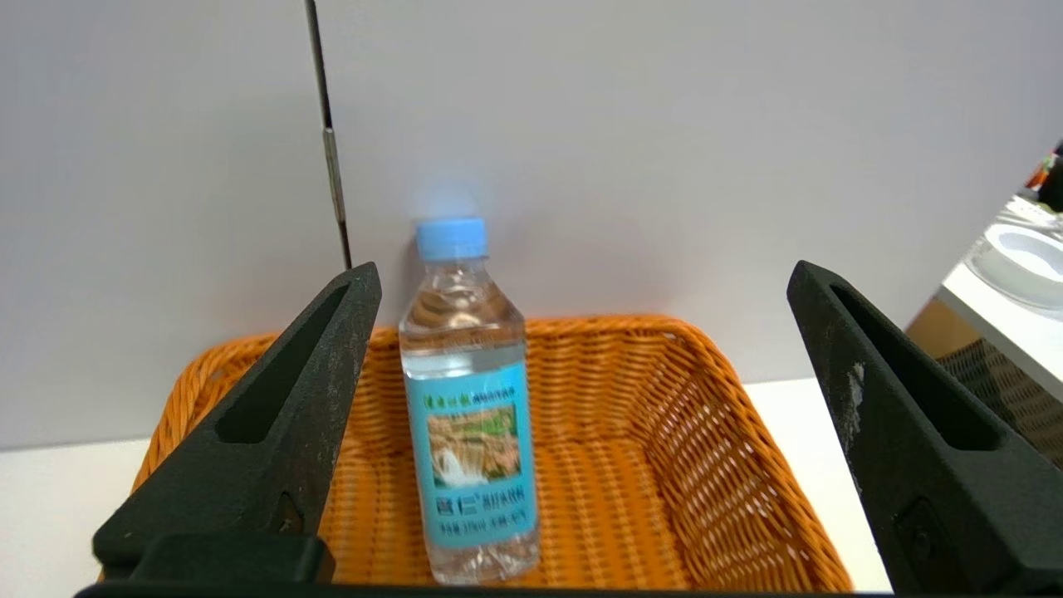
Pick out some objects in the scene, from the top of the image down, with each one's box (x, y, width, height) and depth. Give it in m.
clear plastic water bottle: [399, 218, 140, 367], 0.243 m
brown wicker basket: [136, 316, 715, 275], 0.347 m

